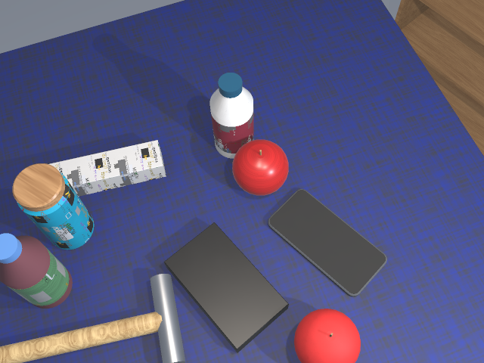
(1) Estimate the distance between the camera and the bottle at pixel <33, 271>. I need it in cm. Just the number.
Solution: 62.4
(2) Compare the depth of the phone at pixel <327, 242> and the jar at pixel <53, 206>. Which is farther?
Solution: phone
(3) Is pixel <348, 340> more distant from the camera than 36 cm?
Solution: yes
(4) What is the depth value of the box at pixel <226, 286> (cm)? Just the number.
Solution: 69.9
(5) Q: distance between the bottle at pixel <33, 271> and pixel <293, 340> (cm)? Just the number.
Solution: 31.9
